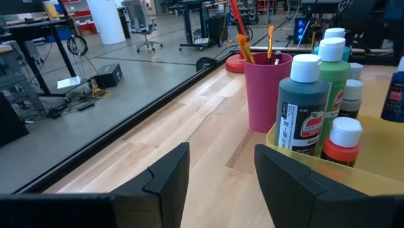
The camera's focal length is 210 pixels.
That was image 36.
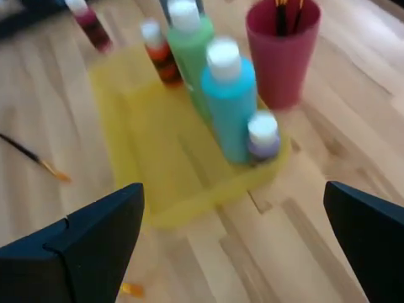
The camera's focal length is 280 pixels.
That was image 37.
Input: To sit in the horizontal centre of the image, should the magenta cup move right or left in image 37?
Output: left
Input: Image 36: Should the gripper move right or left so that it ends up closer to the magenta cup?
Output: right
